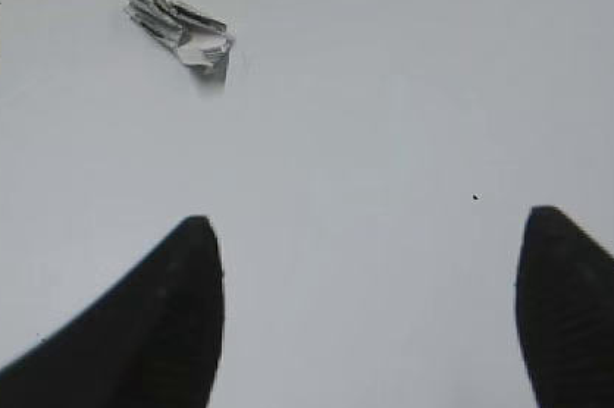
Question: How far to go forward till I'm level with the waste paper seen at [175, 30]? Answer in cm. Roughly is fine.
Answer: ~32 cm

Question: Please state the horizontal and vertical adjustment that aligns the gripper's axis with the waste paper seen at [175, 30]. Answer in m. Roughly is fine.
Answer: left by 0.11 m, down by 0.06 m

